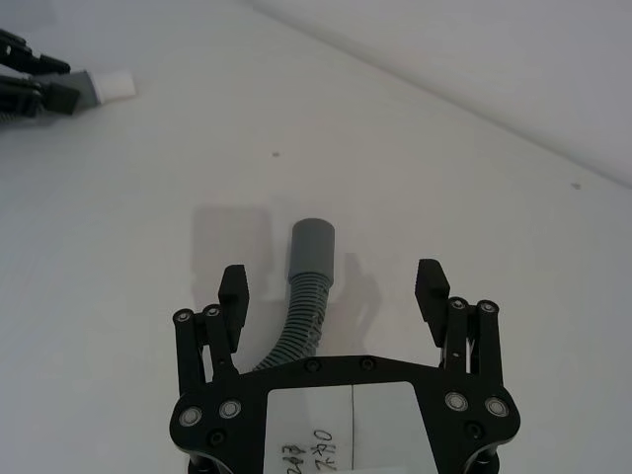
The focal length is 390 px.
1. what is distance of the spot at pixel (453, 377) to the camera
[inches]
around 4.5 inches
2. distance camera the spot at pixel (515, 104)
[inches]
around 14.0 inches
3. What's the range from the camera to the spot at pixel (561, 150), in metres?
around 0.368 metres
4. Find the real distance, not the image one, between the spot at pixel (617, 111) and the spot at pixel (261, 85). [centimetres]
around 30.5 centimetres
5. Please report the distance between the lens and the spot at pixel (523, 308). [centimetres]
around 27.4 centimetres
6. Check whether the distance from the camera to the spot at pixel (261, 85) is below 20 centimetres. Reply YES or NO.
NO
